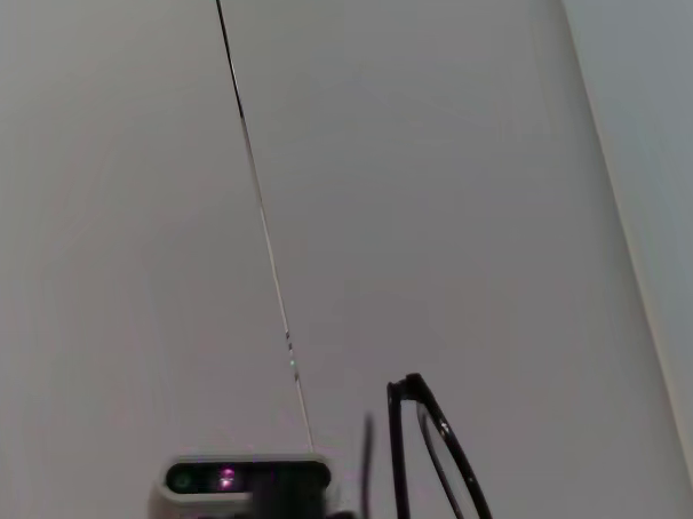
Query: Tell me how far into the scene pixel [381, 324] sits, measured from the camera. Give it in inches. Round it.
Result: Around 26 in.
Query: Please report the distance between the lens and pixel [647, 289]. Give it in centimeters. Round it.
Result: Looks like 67 cm.
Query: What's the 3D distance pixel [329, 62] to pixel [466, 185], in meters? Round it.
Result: 0.19 m or so.
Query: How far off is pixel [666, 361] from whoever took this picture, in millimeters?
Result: It's about 673 mm away.
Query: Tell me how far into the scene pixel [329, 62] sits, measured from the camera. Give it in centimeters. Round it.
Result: Approximately 70 cm.
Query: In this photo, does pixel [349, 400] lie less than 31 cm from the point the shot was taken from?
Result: No.
